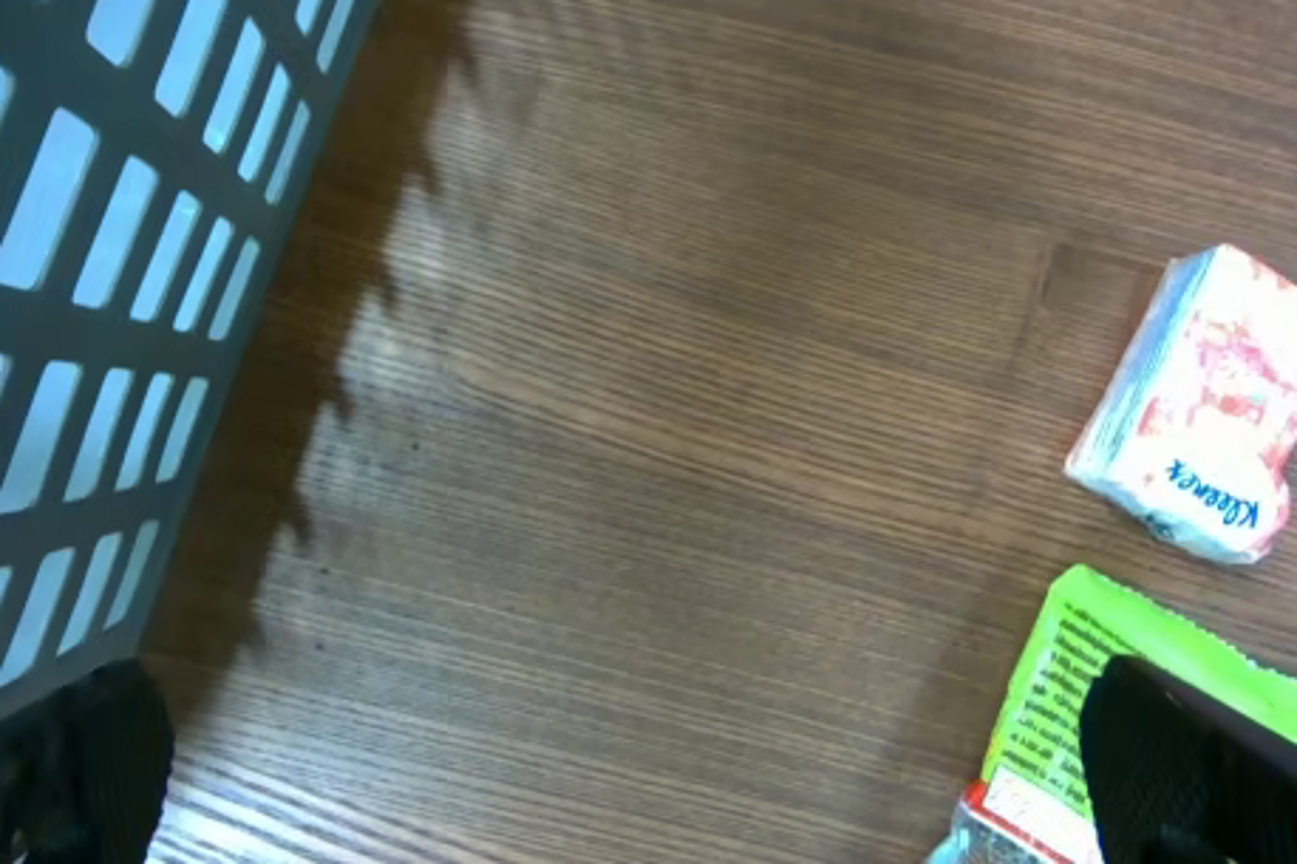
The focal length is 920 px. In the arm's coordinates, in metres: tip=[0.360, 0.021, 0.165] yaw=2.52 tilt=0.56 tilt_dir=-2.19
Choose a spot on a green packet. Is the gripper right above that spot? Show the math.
Green packet: at (1097, 624)
Where the gripper would land: (625, 560)
Offset right in the image ≈ 0.131 m
Offset up in the image ≈ -0.014 m
Image right, in the arm's axes = (cos(yaw), sin(yaw)) = (cos(2.52), sin(2.52)) = (-0.813, 0.582)
Image up, in the arm's axes = (-sin(yaw), cos(yaw)) = (-0.582, -0.813)
Move = offset right * image right + offset up * image up = 0.131 * (-0.813, 0.582) + (-0.014) * (-0.582, -0.813) = (-0.098, 0.088) m
Target = tip + move = (0.360, 0.021) + (-0.098, 0.088) = (0.262, 0.109) m
Distance to move = sqrt((-0.098)^2 + 0.088^2) = 0.132 m
Lined up (within 0.02 m)? 0.132 >= 0.02, so no
